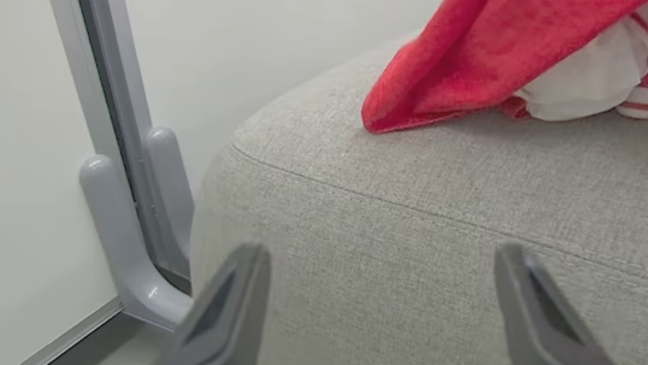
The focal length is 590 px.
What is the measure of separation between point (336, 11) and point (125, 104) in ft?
1.21

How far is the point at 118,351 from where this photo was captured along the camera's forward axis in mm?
714

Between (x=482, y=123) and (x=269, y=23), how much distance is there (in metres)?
0.50

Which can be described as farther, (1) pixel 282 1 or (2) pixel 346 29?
(2) pixel 346 29

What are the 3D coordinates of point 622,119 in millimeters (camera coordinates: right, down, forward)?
(163, -35, 306)

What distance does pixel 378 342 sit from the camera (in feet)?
1.03

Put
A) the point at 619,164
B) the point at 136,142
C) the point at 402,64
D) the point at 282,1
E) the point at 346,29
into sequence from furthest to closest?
the point at 346,29
the point at 282,1
the point at 136,142
the point at 402,64
the point at 619,164

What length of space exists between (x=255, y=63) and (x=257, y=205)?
0.44m

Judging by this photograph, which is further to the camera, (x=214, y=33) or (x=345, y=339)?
(x=214, y=33)

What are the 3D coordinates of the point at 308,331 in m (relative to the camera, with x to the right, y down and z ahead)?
(-0.008, 0.090, 0.350)

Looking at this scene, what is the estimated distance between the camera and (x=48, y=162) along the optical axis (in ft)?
1.91

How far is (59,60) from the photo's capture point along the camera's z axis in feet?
1.87

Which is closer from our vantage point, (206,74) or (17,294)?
(17,294)

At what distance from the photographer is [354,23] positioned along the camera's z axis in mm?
924

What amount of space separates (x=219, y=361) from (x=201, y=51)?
2.144 feet

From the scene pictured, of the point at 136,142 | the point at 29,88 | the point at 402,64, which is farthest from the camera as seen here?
the point at 136,142

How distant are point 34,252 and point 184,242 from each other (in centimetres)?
17.0

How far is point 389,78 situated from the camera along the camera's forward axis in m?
0.34

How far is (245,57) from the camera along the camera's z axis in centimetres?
75.6

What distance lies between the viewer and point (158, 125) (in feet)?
2.22

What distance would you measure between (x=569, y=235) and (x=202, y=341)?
218 millimetres

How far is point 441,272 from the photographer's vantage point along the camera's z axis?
286mm

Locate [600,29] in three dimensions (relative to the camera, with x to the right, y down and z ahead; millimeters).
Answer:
(121, -67, 247)
